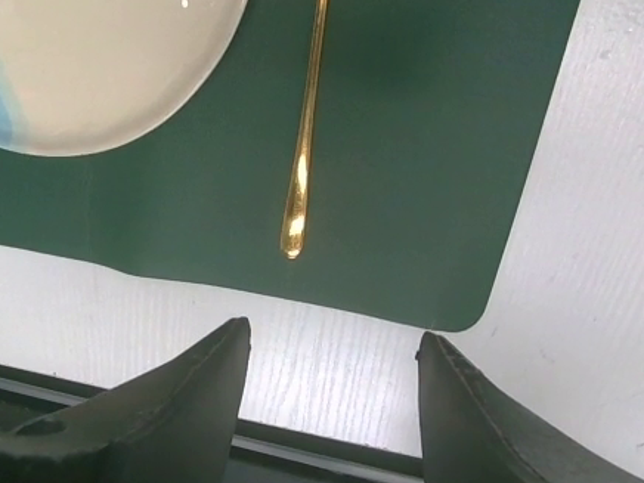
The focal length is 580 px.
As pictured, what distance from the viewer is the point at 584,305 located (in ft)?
0.92

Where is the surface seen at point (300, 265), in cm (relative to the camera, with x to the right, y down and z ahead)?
(-1.1, 1.2, 27.9)

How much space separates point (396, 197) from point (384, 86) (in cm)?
4.9

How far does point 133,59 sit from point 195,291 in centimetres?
11.5

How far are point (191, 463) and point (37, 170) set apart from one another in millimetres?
217

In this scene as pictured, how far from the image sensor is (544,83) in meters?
0.24

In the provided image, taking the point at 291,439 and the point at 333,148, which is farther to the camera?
the point at 291,439

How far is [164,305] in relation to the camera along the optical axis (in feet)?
0.97

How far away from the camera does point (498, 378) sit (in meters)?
0.30

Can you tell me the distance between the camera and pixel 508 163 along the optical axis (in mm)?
252

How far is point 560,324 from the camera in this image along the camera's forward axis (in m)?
0.28

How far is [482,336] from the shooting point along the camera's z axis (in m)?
0.29

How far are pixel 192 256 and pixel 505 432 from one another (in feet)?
0.71

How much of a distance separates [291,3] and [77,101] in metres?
0.10

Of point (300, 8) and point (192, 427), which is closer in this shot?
point (192, 427)

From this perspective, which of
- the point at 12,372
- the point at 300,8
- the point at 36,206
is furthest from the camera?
the point at 12,372

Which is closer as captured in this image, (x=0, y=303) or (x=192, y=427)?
(x=192, y=427)

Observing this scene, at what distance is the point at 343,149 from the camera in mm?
254

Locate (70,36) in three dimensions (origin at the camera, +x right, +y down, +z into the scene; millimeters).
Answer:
(-105, -85, 235)

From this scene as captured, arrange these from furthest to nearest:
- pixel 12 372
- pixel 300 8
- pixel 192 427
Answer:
pixel 12 372
pixel 300 8
pixel 192 427

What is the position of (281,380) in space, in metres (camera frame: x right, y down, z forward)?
(-0.022, 0.075, 0.311)

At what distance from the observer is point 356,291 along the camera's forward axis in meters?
0.28
